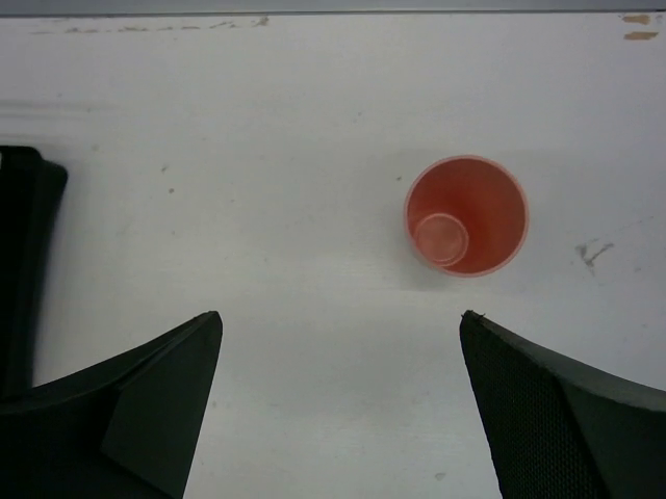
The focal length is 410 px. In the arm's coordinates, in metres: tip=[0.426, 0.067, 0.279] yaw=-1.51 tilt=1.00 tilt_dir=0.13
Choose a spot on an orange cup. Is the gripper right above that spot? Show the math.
Orange cup: at (465, 205)
Going straight down, the gripper lands at: (368, 305)
Error right in the image ≈ 0.091 m
Error up in the image ≈ 0.092 m
Image right, in the arm's axes = (cos(yaw), sin(yaw)) = (cos(-1.51), sin(-1.51)) = (0.061, -0.998)
Image up, in the arm's axes = (-sin(yaw), cos(yaw)) = (0.998, 0.061)
Move = error right × image right + error up × image up = 0.091 × (0.061, -0.998) + 0.092 × (0.998, 0.061) = (0.097, -0.085) m
Goal = tip + move = (0.426, 0.067) + (0.097, -0.085) = (0.523, -0.018) m
Length of the move = √(0.097² + (-0.085)²) = 0.129 m
Lined up (within 0.02 m)? 0.129 ≥ 0.02, so no
